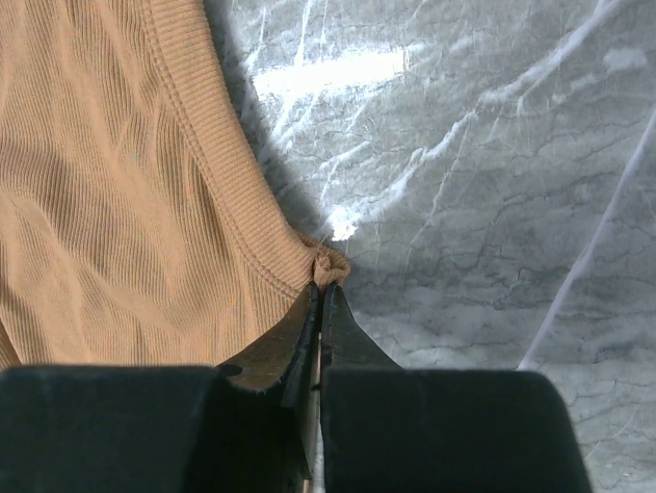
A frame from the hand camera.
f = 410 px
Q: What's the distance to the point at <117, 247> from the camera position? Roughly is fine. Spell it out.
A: seven inches
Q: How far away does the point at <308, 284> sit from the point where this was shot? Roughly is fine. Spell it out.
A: six inches
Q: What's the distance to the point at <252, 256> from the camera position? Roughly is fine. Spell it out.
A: six inches
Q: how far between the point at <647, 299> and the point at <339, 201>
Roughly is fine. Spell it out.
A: four inches
